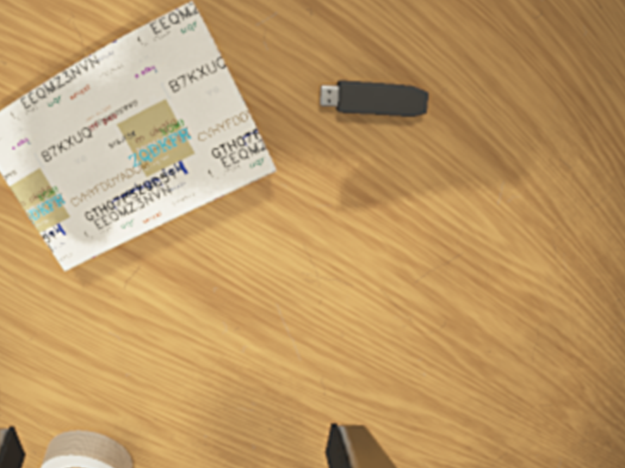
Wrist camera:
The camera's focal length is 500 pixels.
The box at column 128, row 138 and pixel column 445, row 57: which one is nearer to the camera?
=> The closer one is the box at column 128, row 138.
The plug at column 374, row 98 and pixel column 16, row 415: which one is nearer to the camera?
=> The closer one is the plug at column 374, row 98.
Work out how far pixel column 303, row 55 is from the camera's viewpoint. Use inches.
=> Close to 7.2 inches.
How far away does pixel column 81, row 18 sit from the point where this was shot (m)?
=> Roughly 0.159 metres.
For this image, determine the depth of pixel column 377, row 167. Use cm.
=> Around 20.6 centimetres.
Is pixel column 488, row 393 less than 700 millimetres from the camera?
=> Yes.
